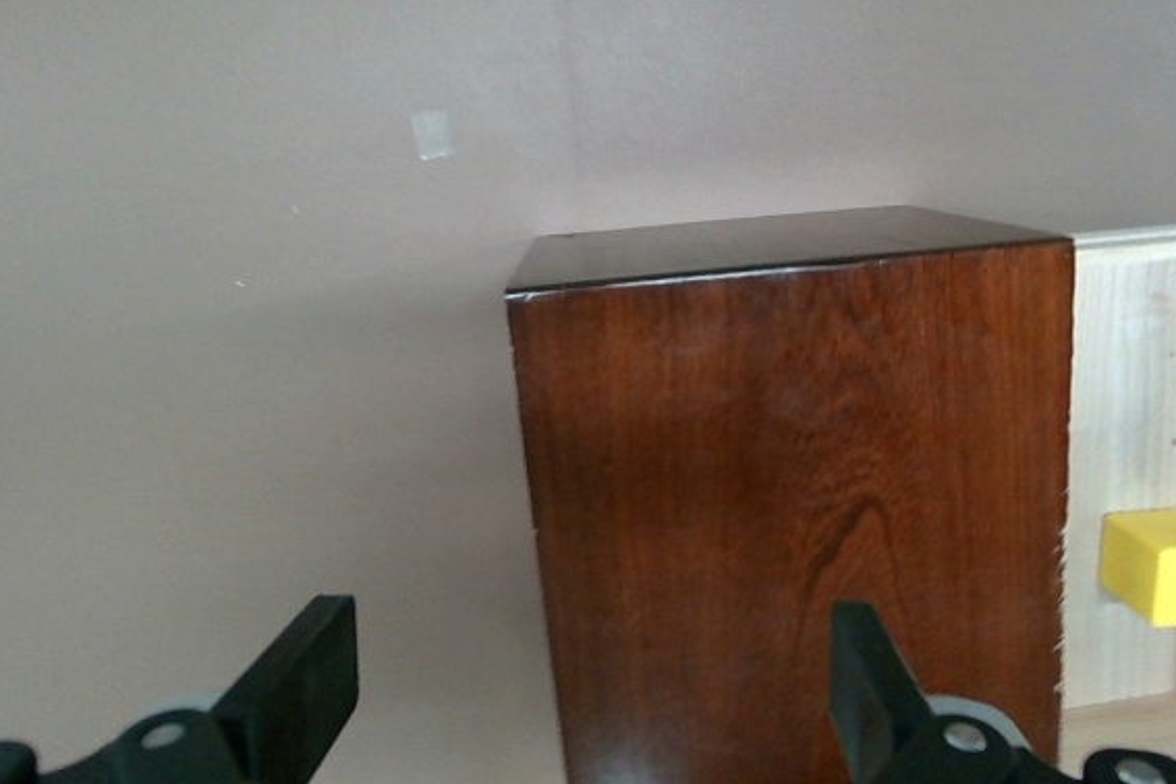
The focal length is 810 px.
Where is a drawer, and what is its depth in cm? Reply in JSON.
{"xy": [1168, 368], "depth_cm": 48.5}
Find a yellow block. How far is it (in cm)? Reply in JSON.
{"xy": [1168, 565], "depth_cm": 45.3}
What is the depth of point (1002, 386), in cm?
37.2
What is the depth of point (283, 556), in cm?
58.2
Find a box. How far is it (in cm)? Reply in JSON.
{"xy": [805, 471], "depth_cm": 37.3}
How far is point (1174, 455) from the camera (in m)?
0.50
